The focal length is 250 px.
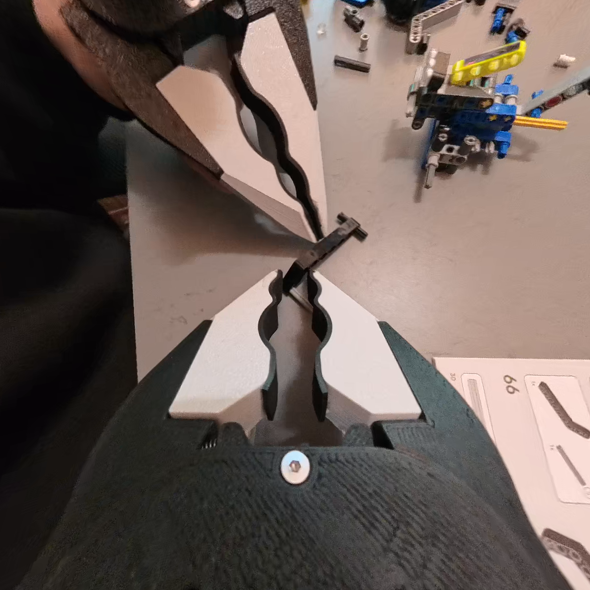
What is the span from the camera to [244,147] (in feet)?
0.39

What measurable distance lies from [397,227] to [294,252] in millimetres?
71

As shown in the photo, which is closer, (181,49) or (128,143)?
(181,49)

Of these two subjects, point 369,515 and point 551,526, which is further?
point 551,526

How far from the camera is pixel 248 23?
0.11 metres

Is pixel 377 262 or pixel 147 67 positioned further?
pixel 377 262

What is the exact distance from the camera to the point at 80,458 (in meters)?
0.14

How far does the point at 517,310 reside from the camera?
5.66 inches

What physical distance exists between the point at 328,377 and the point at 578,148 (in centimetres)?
24.0

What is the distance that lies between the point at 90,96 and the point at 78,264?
127 mm

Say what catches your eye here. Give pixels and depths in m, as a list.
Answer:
- grey tabletop (447, 287): 0.152 m
- white open instruction booklet (526, 431): 0.125 m

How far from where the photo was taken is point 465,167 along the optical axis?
0.17 m

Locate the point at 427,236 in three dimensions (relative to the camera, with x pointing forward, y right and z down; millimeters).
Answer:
(162, 87, -38)

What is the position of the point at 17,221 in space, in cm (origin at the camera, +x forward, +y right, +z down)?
(17.3, -19.4, -5.1)

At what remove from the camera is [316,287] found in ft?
0.38

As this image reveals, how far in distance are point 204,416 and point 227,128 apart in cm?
12.1

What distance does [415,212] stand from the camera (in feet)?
0.55

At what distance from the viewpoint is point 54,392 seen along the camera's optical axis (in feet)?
0.49
